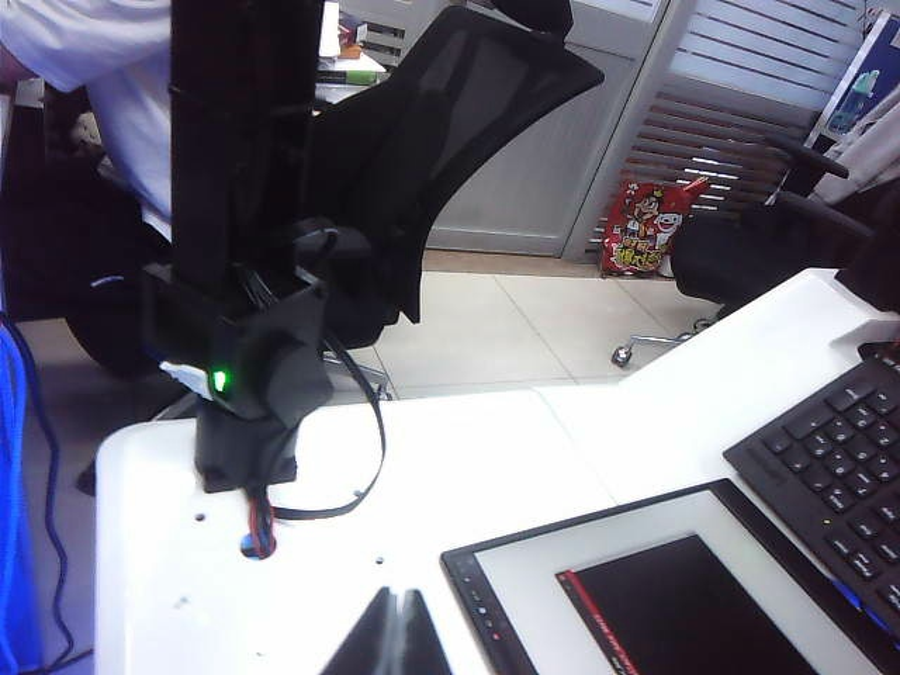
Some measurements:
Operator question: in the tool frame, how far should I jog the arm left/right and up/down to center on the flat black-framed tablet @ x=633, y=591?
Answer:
0.107 metres right / 0.228 metres down.
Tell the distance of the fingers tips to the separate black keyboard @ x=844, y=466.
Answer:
0.447 metres.
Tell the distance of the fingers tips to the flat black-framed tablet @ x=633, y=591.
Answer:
0.316 metres.
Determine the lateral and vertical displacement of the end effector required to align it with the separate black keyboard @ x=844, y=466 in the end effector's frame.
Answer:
0.272 metres right / 0.213 metres down.
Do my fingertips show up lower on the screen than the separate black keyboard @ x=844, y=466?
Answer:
Yes.
